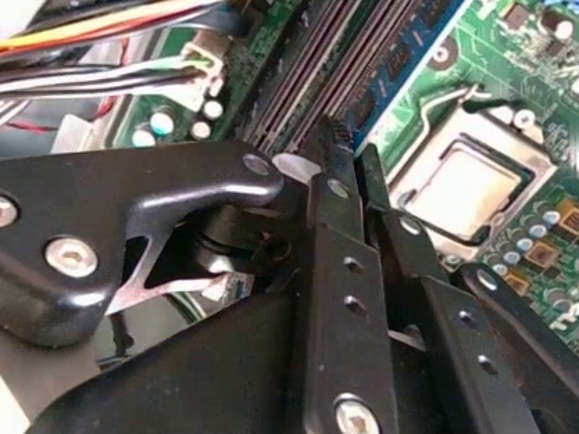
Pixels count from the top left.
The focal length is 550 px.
The photo places the spot at x=414, y=11 at a depth of 16.4 cm.
The spot at x=546, y=61 is at a depth of 17.9 cm.
The vector from the spot at x=24, y=198 to the spot at x=263, y=122 has a length of 11.6 cm.
